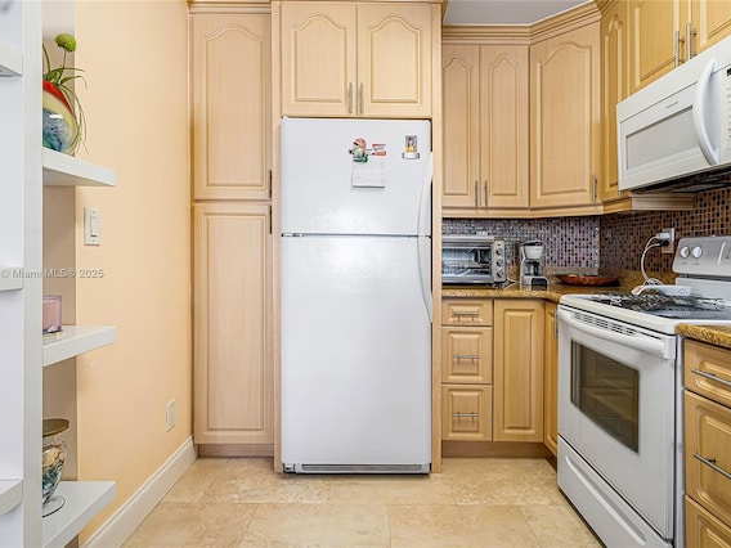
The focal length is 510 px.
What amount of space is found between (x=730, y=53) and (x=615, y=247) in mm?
1504

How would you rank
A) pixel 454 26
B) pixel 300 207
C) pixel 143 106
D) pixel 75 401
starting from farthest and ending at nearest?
1. pixel 454 26
2. pixel 300 207
3. pixel 143 106
4. pixel 75 401

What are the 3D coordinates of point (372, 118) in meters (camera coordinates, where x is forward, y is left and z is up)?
(2.44, -0.03, 0.75)

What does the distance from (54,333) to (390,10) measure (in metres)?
2.07

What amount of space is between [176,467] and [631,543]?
1.88 metres

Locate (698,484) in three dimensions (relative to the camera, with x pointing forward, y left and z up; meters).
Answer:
(1.38, -0.89, -0.56)

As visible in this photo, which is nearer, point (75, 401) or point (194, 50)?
point (75, 401)

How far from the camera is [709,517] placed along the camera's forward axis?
4.38 ft

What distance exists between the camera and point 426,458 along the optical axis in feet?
7.85

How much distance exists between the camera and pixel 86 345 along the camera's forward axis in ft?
3.78

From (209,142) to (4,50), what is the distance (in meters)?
1.86

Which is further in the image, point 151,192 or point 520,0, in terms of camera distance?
point 520,0

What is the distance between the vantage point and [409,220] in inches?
93.0

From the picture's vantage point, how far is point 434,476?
2441 millimetres

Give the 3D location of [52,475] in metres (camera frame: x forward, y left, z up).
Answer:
(1.09, 0.69, -0.44)

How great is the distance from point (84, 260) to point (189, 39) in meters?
1.55

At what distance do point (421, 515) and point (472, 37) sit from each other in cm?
248

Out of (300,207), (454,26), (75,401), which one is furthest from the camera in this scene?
(454,26)

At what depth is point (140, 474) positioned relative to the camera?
1.98 metres

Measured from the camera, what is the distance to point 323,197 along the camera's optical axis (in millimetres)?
2347

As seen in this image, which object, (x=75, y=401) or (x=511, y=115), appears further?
(x=511, y=115)

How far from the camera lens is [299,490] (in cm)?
227

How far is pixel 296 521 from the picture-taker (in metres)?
2.01
